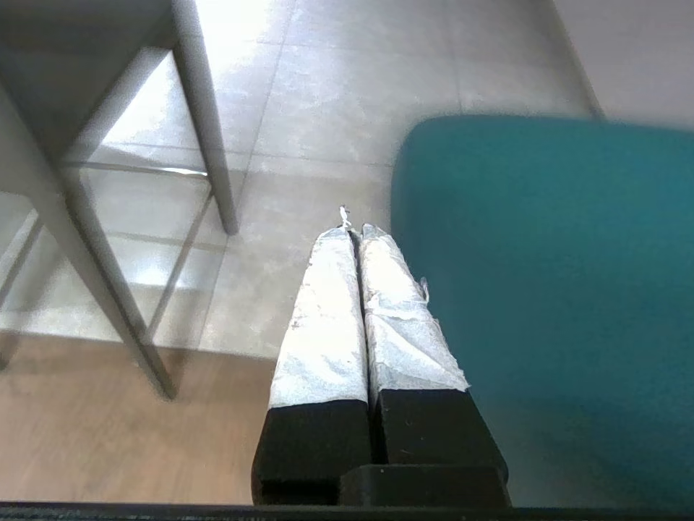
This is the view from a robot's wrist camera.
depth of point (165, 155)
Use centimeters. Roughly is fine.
about 129 centimetres
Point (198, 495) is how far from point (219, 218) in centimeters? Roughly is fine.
about 64 centimetres
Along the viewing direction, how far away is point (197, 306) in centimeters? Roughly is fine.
about 101 centimetres
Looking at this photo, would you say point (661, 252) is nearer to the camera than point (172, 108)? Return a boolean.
true
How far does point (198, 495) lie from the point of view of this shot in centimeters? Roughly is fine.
about 79 centimetres
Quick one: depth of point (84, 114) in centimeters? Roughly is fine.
about 47 centimetres
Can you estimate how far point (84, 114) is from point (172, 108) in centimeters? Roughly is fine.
about 103 centimetres
